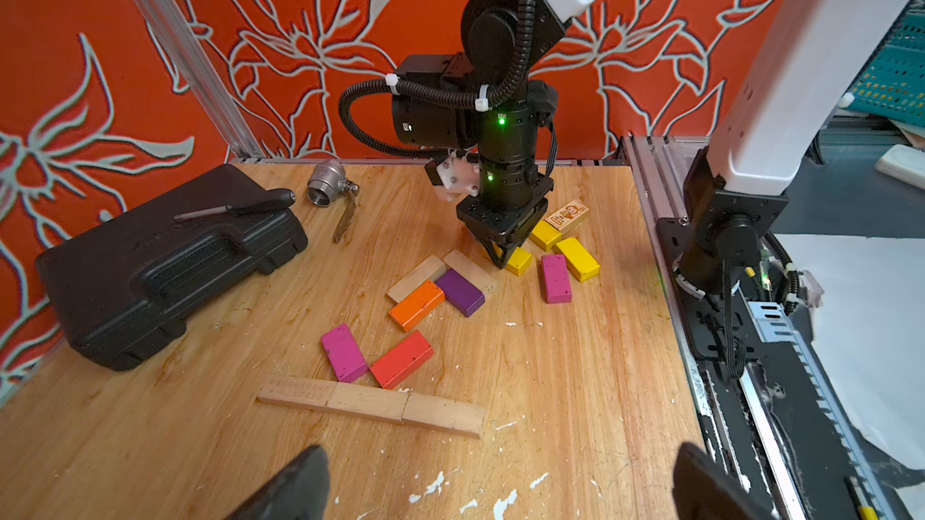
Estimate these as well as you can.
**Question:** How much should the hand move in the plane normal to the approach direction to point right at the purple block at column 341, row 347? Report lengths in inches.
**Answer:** Left: 6.8 inches and down: 6.1 inches.

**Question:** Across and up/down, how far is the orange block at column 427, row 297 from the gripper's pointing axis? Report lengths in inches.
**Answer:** Left: 3.4 inches and down: 5.1 inches.

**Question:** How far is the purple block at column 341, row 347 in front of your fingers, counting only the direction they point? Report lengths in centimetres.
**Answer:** 23.4 centimetres.

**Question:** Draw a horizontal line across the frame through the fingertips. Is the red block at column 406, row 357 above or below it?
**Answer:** Above.

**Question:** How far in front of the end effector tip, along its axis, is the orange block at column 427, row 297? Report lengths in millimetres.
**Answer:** 288 millimetres.

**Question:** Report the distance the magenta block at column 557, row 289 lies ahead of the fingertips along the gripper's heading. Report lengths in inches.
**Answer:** 11.5 inches.

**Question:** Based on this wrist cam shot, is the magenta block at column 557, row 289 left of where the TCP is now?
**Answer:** No.

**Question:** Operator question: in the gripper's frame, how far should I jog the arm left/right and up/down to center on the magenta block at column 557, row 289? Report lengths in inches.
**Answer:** Right: 2.7 inches and down: 4.8 inches.

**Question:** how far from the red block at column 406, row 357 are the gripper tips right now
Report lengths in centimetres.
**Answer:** 28.8 centimetres.

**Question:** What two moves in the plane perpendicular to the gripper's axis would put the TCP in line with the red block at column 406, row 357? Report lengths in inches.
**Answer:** Left: 3.8 inches and down: 6.2 inches.

